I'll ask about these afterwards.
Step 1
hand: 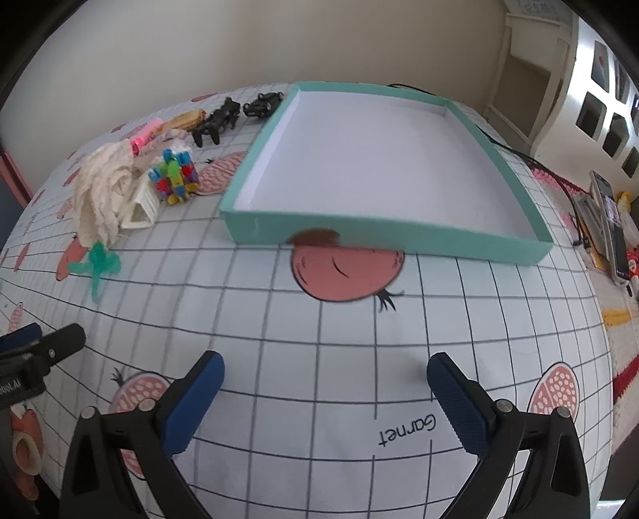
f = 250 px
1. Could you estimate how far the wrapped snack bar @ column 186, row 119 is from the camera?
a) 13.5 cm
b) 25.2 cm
b
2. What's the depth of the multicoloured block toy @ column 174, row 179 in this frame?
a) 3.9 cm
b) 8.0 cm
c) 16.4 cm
c
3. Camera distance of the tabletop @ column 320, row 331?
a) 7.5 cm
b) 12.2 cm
b
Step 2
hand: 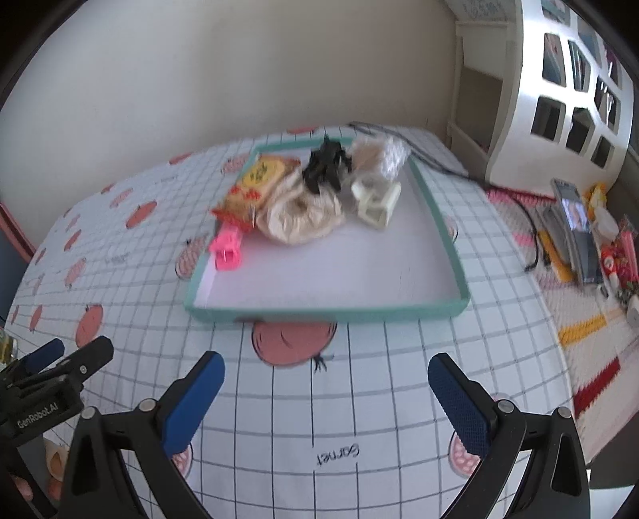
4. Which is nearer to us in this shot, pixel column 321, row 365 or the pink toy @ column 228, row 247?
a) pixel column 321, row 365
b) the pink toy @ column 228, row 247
a
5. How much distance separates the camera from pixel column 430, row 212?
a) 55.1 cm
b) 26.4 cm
b
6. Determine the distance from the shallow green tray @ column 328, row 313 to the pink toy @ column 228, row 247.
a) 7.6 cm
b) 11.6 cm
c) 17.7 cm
b
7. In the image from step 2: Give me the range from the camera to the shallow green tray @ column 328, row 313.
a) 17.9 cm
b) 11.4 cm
a
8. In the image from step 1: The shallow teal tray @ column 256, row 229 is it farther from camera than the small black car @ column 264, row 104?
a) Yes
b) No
b
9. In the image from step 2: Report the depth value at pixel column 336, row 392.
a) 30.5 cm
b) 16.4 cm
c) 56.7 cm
b
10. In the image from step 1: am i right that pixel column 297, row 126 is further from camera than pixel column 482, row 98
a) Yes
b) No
b
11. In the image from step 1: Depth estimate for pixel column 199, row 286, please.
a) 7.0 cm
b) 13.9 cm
b
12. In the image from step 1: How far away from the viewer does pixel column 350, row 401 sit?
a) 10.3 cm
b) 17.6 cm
a
